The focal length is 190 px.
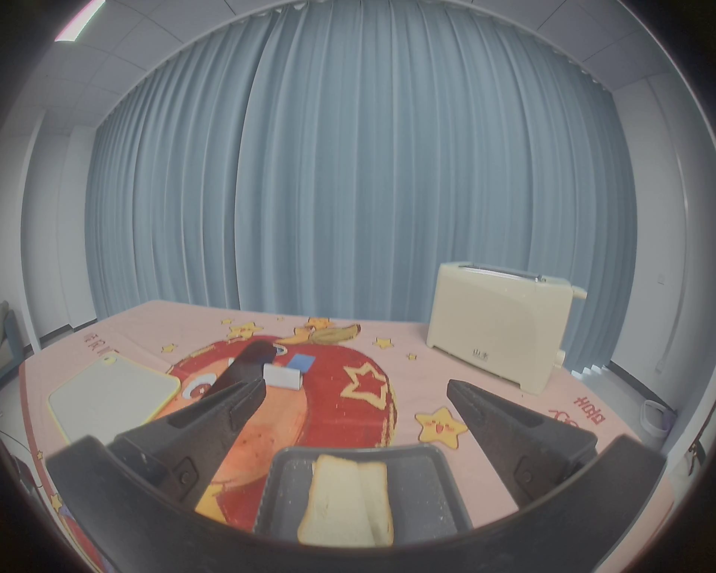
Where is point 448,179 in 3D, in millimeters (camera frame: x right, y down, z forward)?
(429, -506, 790)

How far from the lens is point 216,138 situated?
2.629ft

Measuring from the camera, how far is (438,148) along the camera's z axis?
743 mm

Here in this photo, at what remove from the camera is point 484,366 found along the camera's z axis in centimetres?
26.1

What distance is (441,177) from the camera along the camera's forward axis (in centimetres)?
78.7

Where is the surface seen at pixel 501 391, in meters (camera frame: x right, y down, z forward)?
(0.209, 0.153, 0.219)

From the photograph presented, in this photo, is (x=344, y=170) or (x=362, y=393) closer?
(x=362, y=393)

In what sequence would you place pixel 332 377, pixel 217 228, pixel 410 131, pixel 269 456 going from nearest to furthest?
1. pixel 269 456
2. pixel 332 377
3. pixel 410 131
4. pixel 217 228

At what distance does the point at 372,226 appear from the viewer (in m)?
0.88

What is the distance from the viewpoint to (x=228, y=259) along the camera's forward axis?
95.2 centimetres

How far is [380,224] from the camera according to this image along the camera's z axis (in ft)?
2.85

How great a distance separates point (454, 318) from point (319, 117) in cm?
105.9

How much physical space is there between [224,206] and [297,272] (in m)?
0.55

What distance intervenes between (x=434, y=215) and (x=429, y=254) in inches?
7.24

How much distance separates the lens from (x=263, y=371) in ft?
0.79

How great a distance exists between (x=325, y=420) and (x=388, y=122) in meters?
1.10

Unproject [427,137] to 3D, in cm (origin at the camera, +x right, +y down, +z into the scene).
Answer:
(33.3, -71.4, 75.2)

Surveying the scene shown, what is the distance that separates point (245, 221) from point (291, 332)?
798mm

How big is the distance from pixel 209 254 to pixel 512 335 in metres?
1.34

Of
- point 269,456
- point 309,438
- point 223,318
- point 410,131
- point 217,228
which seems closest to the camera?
point 269,456

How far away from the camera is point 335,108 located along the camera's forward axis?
0.75 meters

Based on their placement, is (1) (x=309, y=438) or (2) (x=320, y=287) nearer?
(1) (x=309, y=438)
